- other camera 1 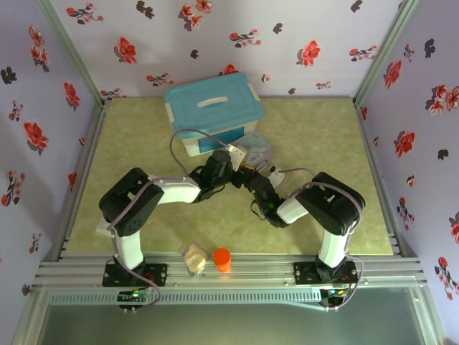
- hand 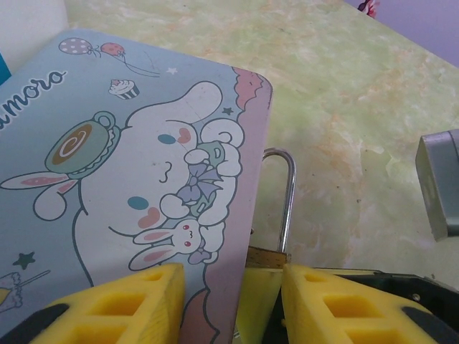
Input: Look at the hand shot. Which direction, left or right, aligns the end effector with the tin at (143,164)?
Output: left
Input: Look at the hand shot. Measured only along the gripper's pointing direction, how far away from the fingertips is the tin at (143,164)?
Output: approx. 41 mm
